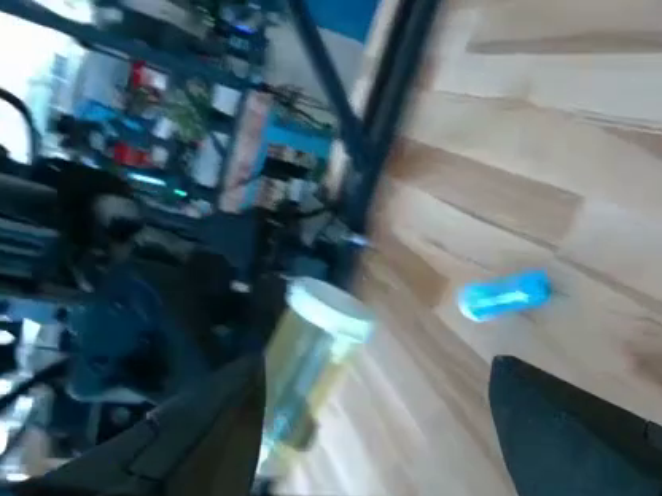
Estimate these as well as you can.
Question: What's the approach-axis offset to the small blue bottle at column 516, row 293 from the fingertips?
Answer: Approximately 22.9 cm.

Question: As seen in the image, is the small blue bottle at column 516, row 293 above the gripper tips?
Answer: Yes.

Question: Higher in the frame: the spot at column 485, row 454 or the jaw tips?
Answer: The jaw tips.

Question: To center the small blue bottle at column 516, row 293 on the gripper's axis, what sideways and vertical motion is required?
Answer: Right 10.7 cm / down 6.5 cm.

